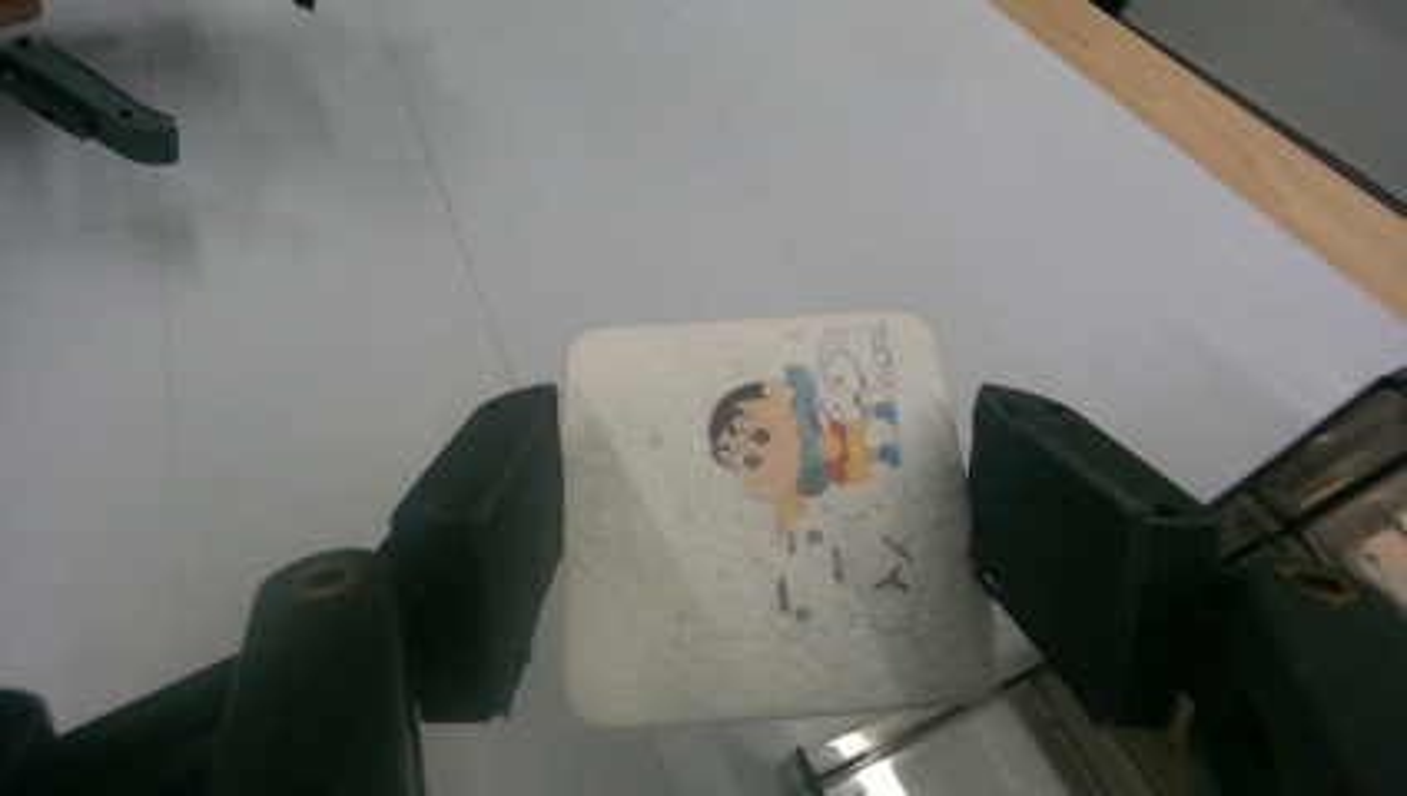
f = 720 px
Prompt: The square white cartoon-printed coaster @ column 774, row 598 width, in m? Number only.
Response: 0.049

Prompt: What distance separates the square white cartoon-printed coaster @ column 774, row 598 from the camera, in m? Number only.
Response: 0.084

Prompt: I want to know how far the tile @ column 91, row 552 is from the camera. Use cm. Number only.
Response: 17.9

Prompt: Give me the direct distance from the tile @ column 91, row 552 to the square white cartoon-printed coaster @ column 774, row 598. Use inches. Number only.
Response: 7.4

